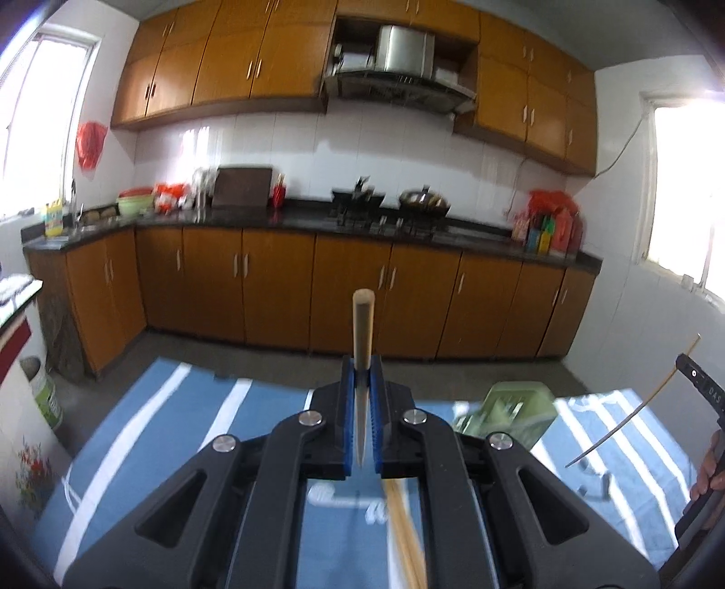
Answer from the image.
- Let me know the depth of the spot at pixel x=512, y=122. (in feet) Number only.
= 4.2
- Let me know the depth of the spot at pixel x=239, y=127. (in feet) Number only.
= 5.1
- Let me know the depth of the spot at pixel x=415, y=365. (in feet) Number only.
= 5.3
